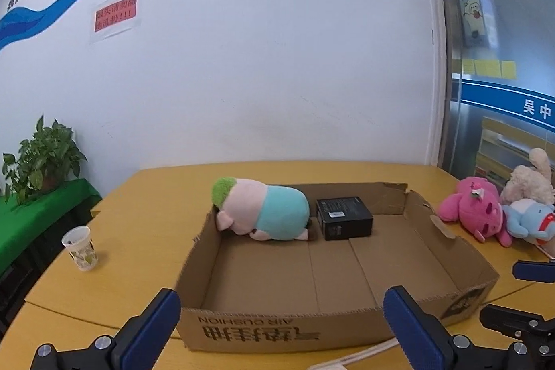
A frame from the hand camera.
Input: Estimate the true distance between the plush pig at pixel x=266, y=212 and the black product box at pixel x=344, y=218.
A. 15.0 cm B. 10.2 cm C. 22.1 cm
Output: A. 15.0 cm
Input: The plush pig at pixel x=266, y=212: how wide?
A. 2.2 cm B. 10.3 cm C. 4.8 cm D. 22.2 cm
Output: B. 10.3 cm
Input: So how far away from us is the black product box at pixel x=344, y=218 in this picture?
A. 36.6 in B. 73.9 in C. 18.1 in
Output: C. 18.1 in
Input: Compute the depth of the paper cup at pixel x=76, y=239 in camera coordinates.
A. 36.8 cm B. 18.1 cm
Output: A. 36.8 cm
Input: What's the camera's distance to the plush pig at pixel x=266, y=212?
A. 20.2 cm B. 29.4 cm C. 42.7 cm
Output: C. 42.7 cm
